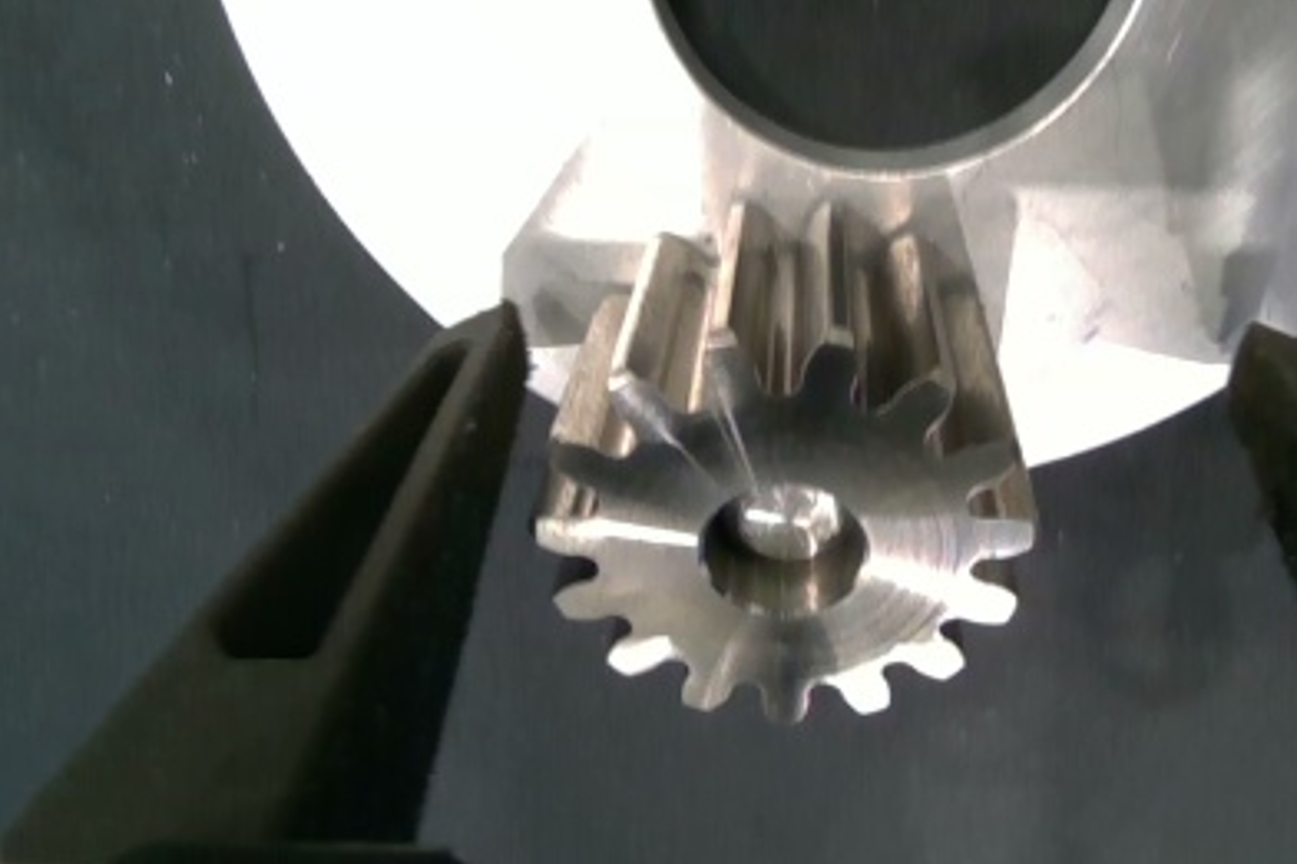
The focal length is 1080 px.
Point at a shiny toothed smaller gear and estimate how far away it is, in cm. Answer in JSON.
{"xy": [785, 481], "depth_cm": 10.7}
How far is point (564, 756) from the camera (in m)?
0.184
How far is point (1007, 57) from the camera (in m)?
0.117
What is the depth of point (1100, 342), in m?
0.131
